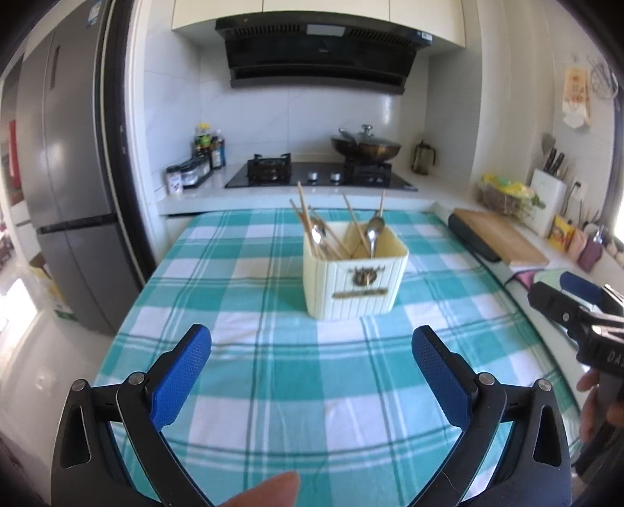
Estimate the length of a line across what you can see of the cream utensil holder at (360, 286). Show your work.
Actual size ≈ 16.3 cm
Edge pixels: (355, 229), (355, 317)
Size in the image = 317 − 229 = 88 px
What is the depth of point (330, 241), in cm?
43.7
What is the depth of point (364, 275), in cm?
35.5
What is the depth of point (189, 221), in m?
0.793
